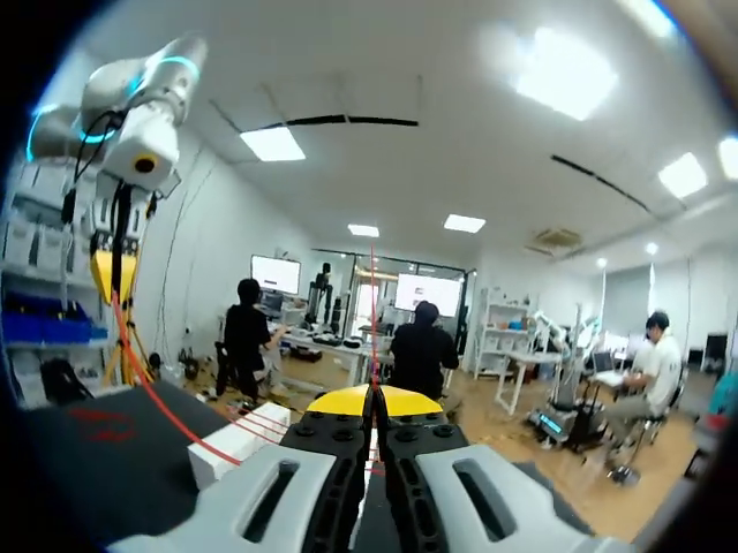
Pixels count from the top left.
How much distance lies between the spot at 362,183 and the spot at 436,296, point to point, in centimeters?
Approximately 177.2cm.
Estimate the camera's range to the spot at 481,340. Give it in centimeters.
Approximately 422.0cm.
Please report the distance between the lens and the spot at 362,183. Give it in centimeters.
Approximately 300.5cm.
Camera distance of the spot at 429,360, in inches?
Approximately 61.9in.
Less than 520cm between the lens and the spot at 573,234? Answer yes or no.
Yes.
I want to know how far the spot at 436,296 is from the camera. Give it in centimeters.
Approximately 226.9cm.
